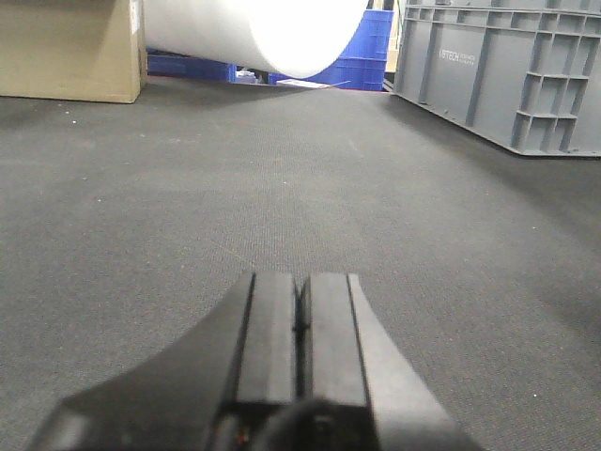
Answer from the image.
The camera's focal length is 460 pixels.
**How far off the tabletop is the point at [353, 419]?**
158 mm

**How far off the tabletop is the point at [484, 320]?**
0 mm

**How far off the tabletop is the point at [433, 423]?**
159 mm

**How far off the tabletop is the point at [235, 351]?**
157 mm

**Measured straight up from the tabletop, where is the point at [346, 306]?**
155 mm

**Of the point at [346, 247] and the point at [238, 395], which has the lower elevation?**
the point at [346, 247]

